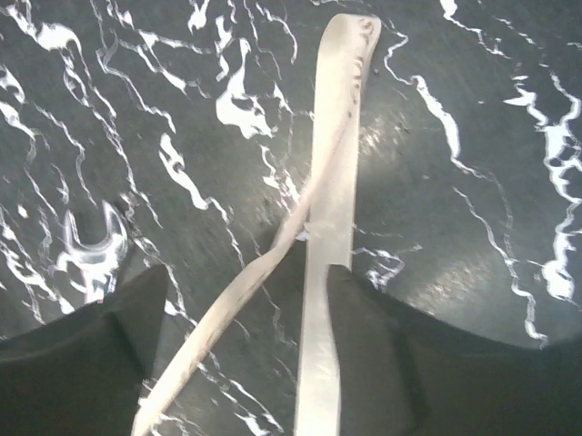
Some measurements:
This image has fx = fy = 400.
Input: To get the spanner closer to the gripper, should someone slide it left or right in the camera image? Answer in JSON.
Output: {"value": "right"}
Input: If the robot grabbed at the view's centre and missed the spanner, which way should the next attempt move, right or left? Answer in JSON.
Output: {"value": "left"}
